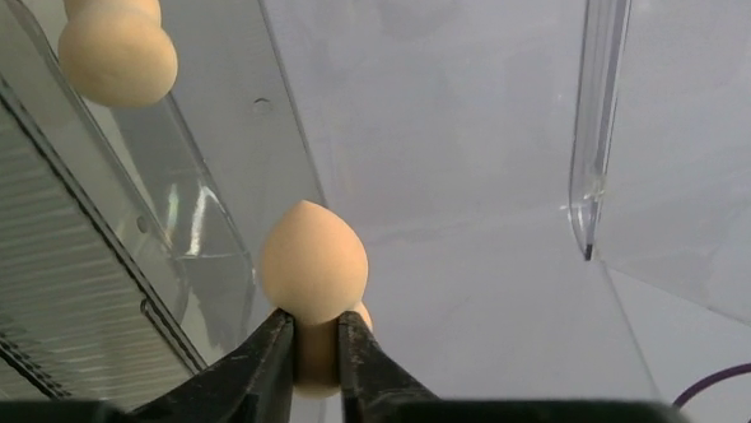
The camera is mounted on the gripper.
Q1. Determine whether the gripper is lined up with the peach egg-shaped sponge at pixel <315, 266> to a tolerance of 0.034 m.
a. Yes b. No
A1. a. Yes

